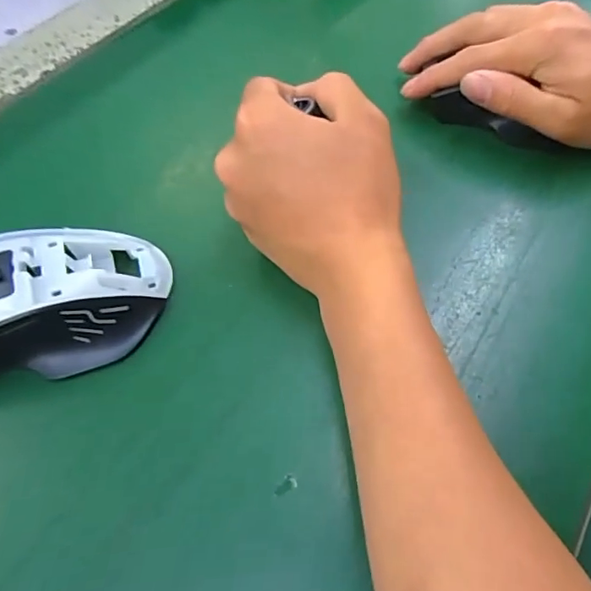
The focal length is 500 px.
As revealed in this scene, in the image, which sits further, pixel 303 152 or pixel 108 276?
pixel 108 276

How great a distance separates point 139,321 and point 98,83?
0.20 meters

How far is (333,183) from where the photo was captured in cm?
21.3

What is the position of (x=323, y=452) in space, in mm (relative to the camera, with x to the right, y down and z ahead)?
(54, 269, 832)

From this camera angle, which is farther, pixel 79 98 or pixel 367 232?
pixel 79 98

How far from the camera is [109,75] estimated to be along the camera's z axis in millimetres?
365

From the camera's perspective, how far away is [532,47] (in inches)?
10.47

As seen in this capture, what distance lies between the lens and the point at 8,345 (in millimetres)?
230

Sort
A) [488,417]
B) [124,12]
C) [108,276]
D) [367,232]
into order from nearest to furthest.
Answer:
[367,232]
[108,276]
[488,417]
[124,12]

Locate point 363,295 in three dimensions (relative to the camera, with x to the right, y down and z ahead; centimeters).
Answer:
(2.8, 0.1, 19.3)

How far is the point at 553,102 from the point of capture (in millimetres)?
265

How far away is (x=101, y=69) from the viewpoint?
369 millimetres

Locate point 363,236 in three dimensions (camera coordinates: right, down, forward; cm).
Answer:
(3.0, -2.4, 20.5)

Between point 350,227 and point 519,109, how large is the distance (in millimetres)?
147

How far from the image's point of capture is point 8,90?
1.201 ft

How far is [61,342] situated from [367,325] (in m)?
0.14

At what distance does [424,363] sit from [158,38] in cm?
32.9

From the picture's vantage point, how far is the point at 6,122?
0.35 m

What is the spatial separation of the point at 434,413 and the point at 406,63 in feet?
0.87

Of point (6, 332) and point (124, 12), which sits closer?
point (6, 332)

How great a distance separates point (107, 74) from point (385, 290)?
0.28m

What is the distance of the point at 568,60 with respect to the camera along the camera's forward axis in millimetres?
257

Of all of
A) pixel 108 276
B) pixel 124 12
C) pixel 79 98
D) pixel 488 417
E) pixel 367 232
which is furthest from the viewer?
pixel 124 12
